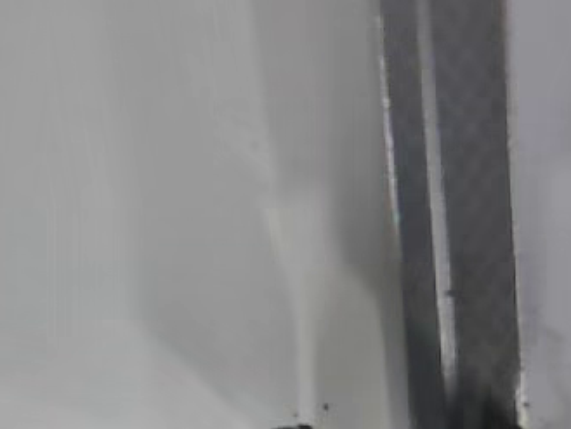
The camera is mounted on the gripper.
(1) Camera-to-surface at x=308, y=329 range?
[A] 465mm [B] 120mm [C] 236mm [D] 61mm
Solution: [B]
(2) Camera-to-surface at x=261, y=113 range?
[A] 114mm [B] 63mm
Solution: [A]
(3) Camera-to-surface at x=448, y=176 range?
[A] 239mm [B] 111mm
Solution: [B]
(4) Camera-to-surface at x=210, y=65 range?
[A] 52mm [B] 113mm [C] 247mm
Solution: [B]
(5) Camera-to-surface at x=47, y=382 range?
[A] 176mm [B] 126mm [C] 90mm [D] 64mm
Solution: [B]
(6) Camera-to-surface at x=356, y=336 range?
[A] 119mm [B] 256mm [C] 55mm
Solution: [A]
